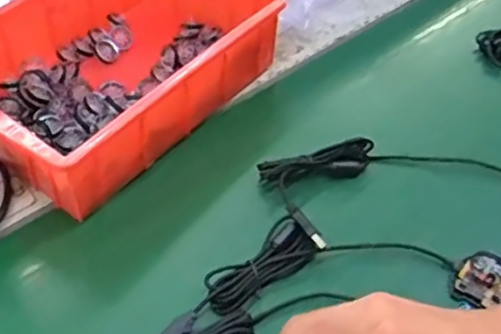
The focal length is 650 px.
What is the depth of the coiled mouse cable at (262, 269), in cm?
49.6
